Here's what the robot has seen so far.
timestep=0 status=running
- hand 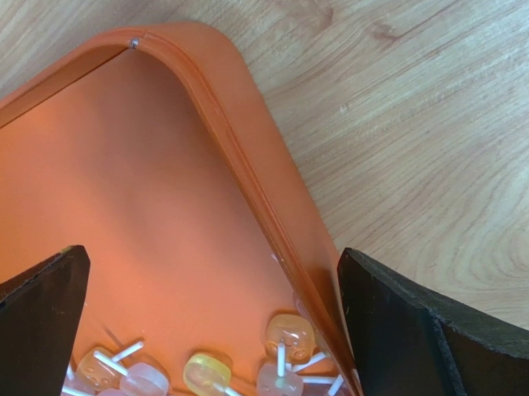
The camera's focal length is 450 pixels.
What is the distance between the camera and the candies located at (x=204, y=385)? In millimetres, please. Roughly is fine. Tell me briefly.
Roughly 210 millimetres from the viewpoint.
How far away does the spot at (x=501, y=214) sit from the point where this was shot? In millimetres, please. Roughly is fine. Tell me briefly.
165 millimetres, roughly.
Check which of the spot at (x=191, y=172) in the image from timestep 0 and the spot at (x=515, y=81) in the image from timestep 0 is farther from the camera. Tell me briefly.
Probably the spot at (x=191, y=172) in the image from timestep 0.
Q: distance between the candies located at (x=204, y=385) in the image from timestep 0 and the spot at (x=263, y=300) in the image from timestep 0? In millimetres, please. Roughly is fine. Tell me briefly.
Close to 58 millimetres.
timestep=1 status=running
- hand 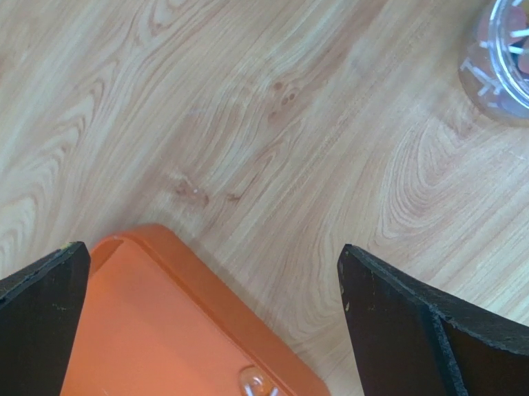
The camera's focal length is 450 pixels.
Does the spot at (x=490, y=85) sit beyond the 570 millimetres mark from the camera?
No
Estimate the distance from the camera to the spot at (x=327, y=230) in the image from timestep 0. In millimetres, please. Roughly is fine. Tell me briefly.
Roughly 175 millimetres.
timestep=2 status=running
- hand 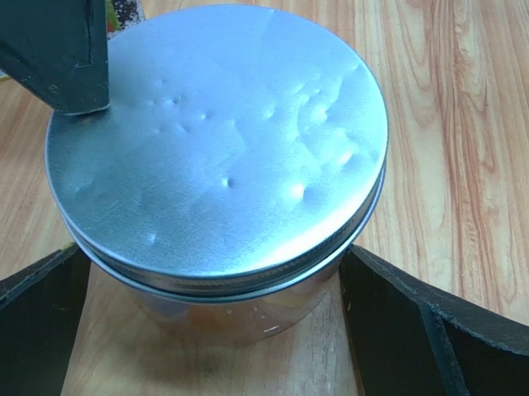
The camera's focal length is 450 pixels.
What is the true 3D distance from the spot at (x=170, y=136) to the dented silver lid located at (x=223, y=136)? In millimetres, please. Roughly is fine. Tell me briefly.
approx 12 millimetres
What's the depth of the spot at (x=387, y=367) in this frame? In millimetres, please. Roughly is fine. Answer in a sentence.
The camera is 111 millimetres from the spot at (x=387, y=367).
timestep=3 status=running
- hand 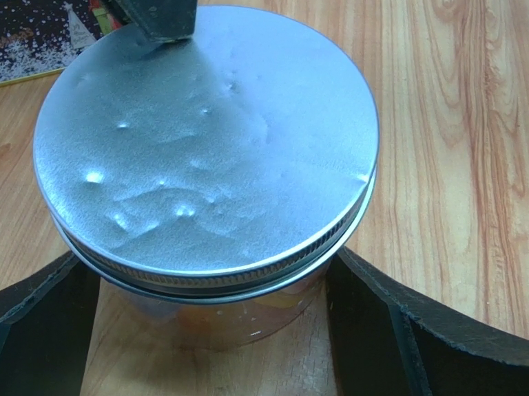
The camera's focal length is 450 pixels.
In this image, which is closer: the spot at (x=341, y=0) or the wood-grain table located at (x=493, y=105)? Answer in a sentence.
It's the wood-grain table located at (x=493, y=105).
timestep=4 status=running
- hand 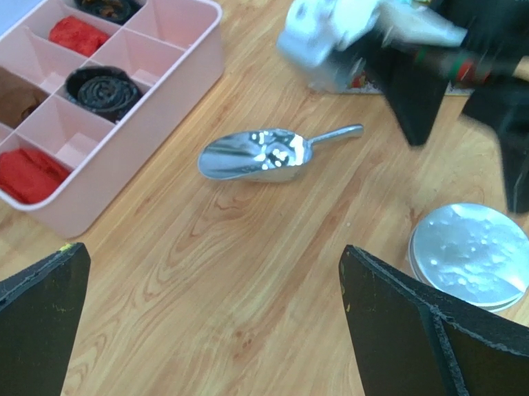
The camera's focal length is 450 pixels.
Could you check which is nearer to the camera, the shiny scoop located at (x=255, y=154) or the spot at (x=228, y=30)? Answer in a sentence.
The shiny scoop located at (x=255, y=154) sits closer.
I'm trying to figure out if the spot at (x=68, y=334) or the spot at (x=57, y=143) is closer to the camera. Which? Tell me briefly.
Looks like the spot at (x=68, y=334).
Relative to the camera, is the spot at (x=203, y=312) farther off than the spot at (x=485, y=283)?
Yes
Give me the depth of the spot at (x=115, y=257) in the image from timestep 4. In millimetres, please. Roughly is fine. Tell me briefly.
436 millimetres from the camera.
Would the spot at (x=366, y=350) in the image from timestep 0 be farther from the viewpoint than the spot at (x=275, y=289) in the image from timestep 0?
No
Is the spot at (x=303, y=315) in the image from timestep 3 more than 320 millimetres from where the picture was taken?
No
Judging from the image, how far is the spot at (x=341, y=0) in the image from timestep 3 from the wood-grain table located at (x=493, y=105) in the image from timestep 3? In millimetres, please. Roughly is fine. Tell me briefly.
Around 92 millimetres.
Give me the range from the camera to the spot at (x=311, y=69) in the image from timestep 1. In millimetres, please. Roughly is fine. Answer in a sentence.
Its depth is about 291 millimetres.
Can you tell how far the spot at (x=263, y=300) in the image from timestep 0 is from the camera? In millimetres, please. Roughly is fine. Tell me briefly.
190 millimetres.
